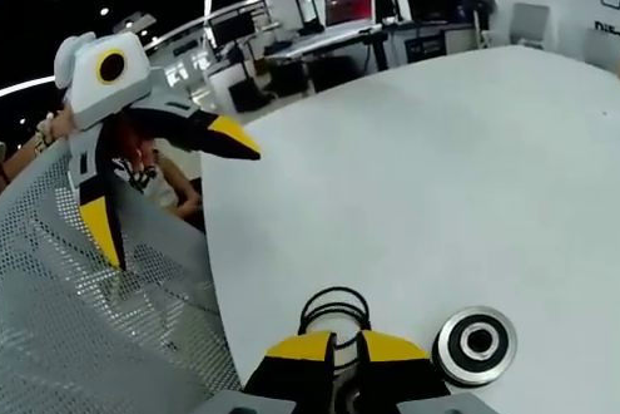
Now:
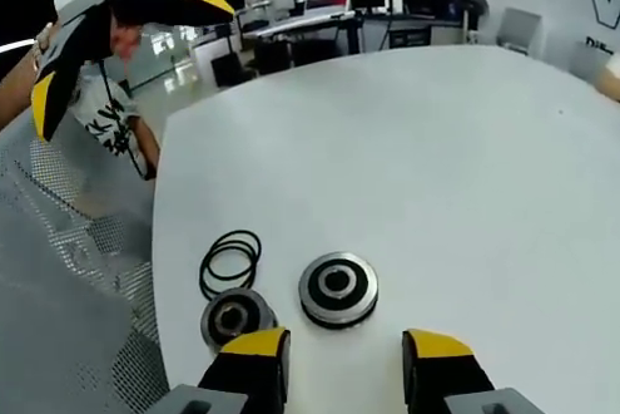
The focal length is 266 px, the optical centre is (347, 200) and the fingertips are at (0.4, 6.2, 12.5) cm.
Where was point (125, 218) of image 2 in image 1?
[176, 274]
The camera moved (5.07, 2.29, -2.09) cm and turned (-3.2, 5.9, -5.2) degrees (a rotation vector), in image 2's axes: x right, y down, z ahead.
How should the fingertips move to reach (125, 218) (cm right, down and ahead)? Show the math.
Same point in image 1: (176, 274)
Lens distortion: too large to triangulate
Depth: about 20.4 cm
Right of the camera: about -22.9 cm
Down from the camera: about 1.9 cm
Offset = (right, down, depth) - fingertips = (-22.9, 1.9, 20.4) - (0.4, 6.2, 12.5) = (-23.3, -4.3, 7.9) cm
Would the fingertips close on that exact spot? no
